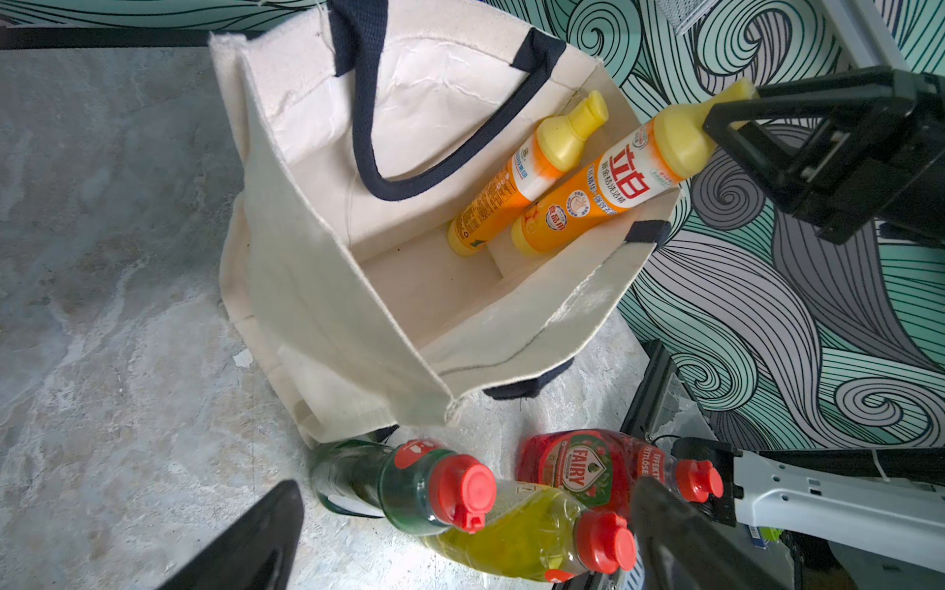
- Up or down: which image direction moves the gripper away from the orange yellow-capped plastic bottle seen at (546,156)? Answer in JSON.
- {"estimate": "down"}
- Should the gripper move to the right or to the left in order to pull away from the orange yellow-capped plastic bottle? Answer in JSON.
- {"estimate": "left"}
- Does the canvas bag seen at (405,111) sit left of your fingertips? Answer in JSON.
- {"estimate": true}
